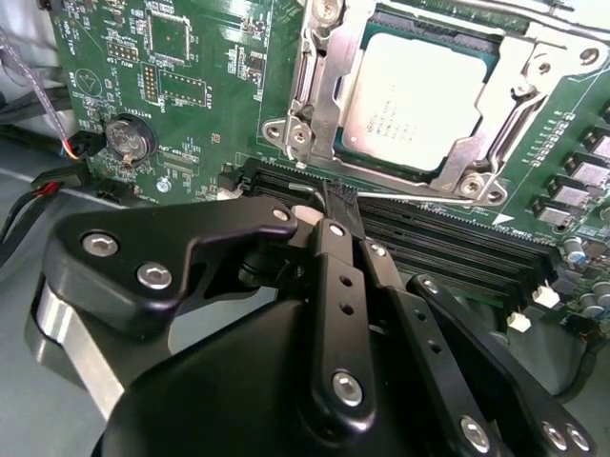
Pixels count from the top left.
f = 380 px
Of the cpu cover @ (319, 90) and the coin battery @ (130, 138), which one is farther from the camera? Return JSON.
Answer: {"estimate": "coin battery"}
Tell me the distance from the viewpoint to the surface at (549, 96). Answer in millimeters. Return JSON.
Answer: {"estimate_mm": 121}
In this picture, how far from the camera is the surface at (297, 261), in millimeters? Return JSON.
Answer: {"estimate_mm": 117}
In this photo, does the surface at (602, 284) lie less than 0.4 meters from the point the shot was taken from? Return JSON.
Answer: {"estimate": true}
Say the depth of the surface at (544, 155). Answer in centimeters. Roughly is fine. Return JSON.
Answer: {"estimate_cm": 14}
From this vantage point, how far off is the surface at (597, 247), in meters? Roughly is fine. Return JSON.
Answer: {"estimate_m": 0.16}
